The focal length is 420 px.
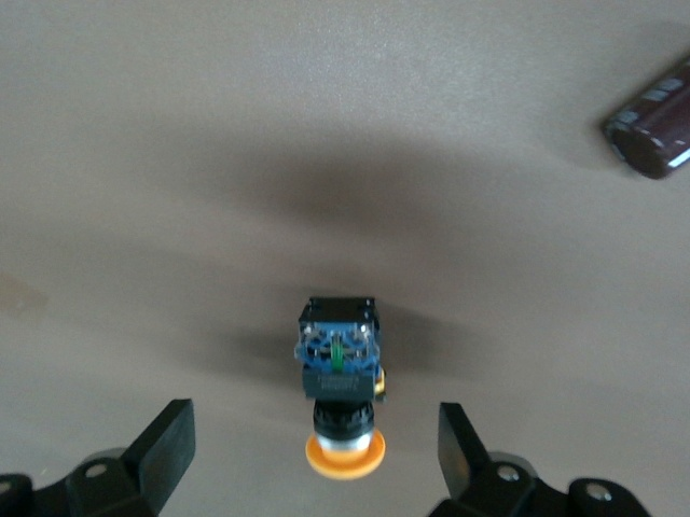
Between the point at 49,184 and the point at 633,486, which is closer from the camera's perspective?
the point at 49,184

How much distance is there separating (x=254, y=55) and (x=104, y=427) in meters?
0.217

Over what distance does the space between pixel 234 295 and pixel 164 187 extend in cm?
6.0

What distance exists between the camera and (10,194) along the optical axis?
0.198 metres

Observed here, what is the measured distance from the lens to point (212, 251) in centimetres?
19.9

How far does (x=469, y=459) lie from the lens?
0.375ft

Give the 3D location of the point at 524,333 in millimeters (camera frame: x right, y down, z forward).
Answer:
(85, 35, 199)

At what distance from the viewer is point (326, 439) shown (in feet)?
0.626

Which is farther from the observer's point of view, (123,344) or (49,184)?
(123,344)

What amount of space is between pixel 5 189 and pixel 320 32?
0.545 feet

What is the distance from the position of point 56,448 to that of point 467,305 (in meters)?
0.250

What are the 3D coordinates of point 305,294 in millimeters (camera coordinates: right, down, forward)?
(-20, 17, 202)

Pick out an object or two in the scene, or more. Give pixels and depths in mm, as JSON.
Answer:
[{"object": "yellow-capped push-button switch", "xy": [339, 372], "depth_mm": 180}]

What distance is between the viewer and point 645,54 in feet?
0.524

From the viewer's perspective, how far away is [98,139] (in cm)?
18.7

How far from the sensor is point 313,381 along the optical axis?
182 millimetres

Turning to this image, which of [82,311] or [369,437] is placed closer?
[369,437]

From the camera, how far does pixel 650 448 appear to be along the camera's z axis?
0.697 ft
